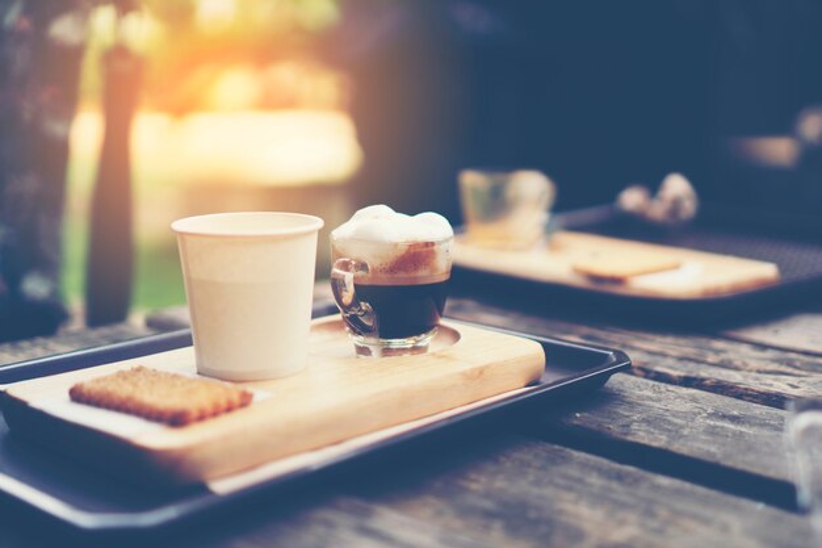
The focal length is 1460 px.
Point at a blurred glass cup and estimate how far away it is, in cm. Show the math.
Pixel: (506, 206)
Endpoints: (462, 204), (549, 209)
Apparent size = sqrt((549 - 462)^2 + (209 - 204)^2) = 87 px
Actual size: about 6.4 cm
Distance = focal length * actual size / apparent size = 1460 * 6.4 / 87 = 107.4 cm
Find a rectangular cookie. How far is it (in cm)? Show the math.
Pixel: (160, 396)
Endpoints: (70, 389), (250, 401)
Apparent size = sqrt((250 - 70)^2 + (401 - 389)^2) = 180 px
Actual size: about 7.3 cm
Distance = focal length * actual size / apparent size = 1460 * 7.3 / 180 = 59.2 cm
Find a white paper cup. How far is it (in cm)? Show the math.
Pixel: (250, 291)
Endpoints: (246, 213), (254, 379)
Apparent size = sqrt((254 - 246)^2 + (379 - 213)^2) = 166 px
Actual size: about 7.2 cm
Distance = focal length * actual size / apparent size = 1460 * 7.2 / 166 = 63.3 cm
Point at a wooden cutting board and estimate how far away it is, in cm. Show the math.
Pixel: (621, 255)
Endpoints: (453, 252), (779, 276)
Apparent size = sqrt((779 - 453)^2 + (276 - 252)^2) = 327 px
Actual size: about 21.6 cm
Distance = focal length * actual size / apparent size = 1460 * 21.6 / 327 = 96.4 cm
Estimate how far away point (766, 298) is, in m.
0.933
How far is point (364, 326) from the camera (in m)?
0.710
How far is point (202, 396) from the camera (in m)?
0.587
